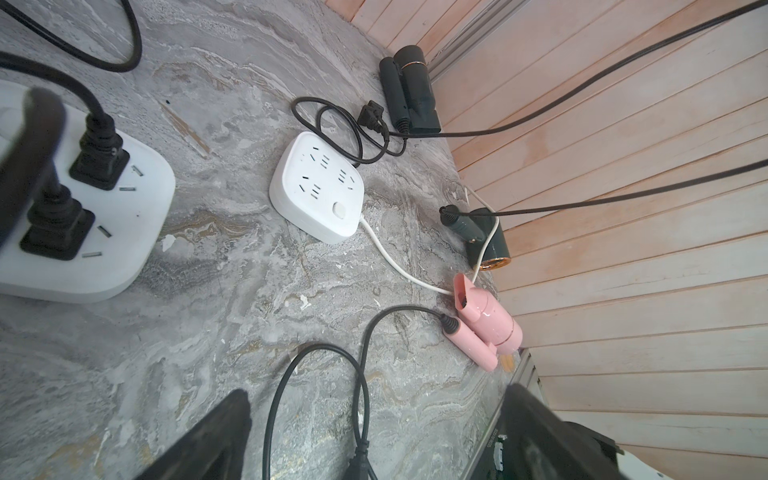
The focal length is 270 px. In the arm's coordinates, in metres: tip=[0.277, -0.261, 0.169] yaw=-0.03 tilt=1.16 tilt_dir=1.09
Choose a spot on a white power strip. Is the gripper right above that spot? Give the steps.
White power strip: pixel (86, 279)
Going straight down, the gripper lands at: (225, 401)
Gap right in the image ≈ -0.092 m
Gap up in the image ≈ 0.052 m
Image right, in the arm's axes = (cos(yaw), sin(yaw)) = (cos(-0.03), sin(-0.03)) = (1.000, -0.030)
Image up, in the arm's axes = (-sin(yaw), cos(yaw)) = (0.030, 1.000)
Move = gap right × image right + gap up × image up = -0.092 × (1.000, -0.030) + 0.052 × (0.030, 1.000) = (-0.090, 0.055) m
Target = tip + move = (0.277, -0.261) + (-0.090, 0.055) = (0.187, -0.206) m
Length of the move = √((-0.090)² + 0.055²) = 0.105 m
Lined up (within 0.02 m)? 0.105 ≥ 0.02, so no
